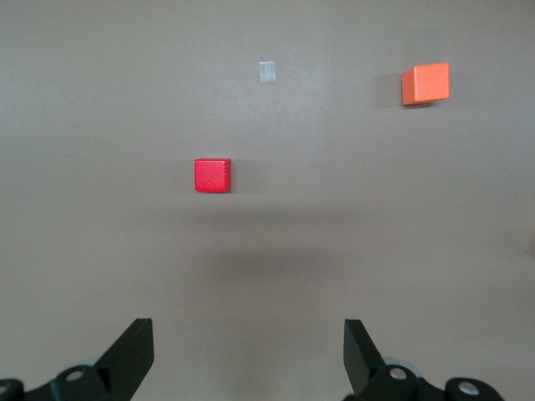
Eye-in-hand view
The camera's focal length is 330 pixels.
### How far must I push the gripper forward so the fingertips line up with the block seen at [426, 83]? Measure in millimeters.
315 millimeters

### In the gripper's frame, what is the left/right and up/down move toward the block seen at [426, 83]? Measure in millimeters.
Right 234 millimeters, then up 209 millimeters

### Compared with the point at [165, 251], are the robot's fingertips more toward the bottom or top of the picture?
Bottom

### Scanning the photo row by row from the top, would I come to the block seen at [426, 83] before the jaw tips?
Yes

